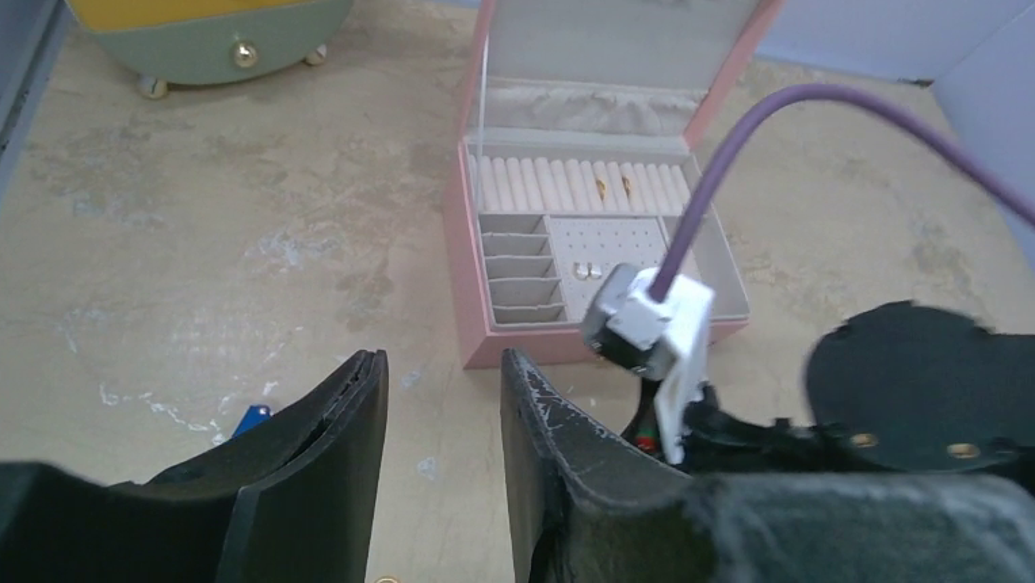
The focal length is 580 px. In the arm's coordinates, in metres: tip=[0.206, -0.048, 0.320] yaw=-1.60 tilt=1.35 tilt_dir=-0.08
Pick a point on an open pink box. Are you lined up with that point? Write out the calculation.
Open pink box: at (541, 345)
Where the gripper would land if it went straight down: (359, 507)
Gap right in the picture ≈ 0.124 m
Gap up in the picture ≈ 0.114 m
Picture right, in the arm's axes = (cos(yaw), sin(yaw)) = (cos(-1.60), sin(-1.60)) = (-0.029, -1.000)
Picture up, in the arm's axes = (-sin(yaw), cos(yaw)) = (1.000, -0.029)
Move = gap right × picture right + gap up × picture up = 0.124 × (-0.029, -1.000) + 0.114 × (1.000, -0.029) = (0.110, -0.127) m
Target = tip + move = (0.206, -0.048) + (0.110, -0.127) = (0.316, -0.175) m
Distance to move = √(0.110² + (-0.127)²) = 0.168 m
Lined up (within 0.02 m)? 0.168 ≥ 0.02, so no
